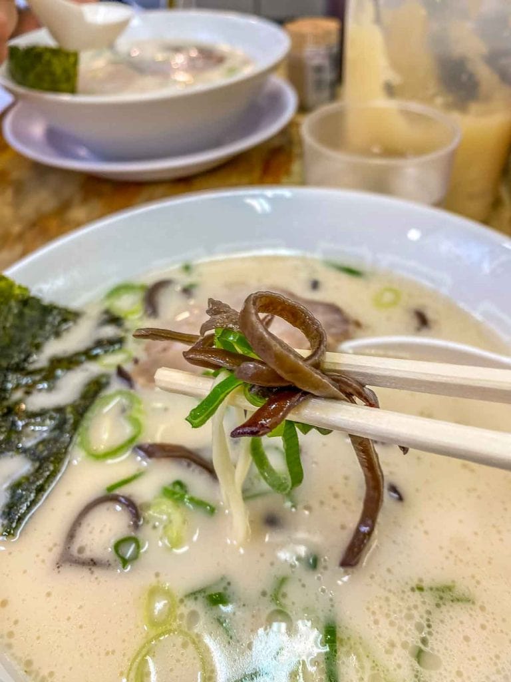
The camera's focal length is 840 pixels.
How far does the clear drinking glass at (380,148) extend at its longest?
around 2.9 inches

quick check: the clear drinking glass at (380,148) or the spice shaker at (314,59) closer to cam?
the clear drinking glass

